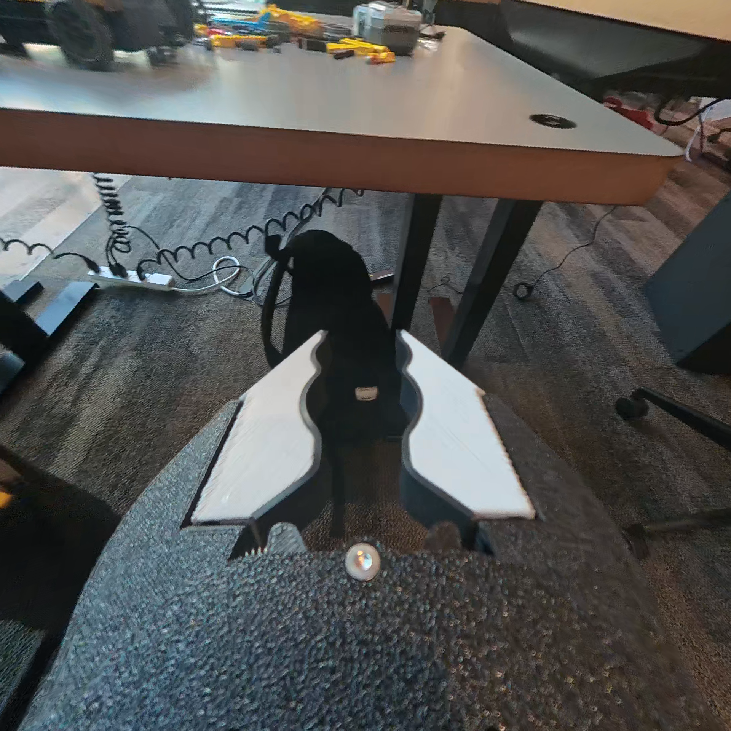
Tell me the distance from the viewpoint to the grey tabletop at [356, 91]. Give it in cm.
about 25.4 cm
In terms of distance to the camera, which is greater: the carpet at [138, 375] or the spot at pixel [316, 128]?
the carpet at [138, 375]
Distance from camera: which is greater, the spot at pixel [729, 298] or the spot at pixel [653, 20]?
the spot at pixel [729, 298]
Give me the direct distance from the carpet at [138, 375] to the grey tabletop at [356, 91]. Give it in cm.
about 90.9 cm
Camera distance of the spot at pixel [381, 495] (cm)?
about 70.8 cm
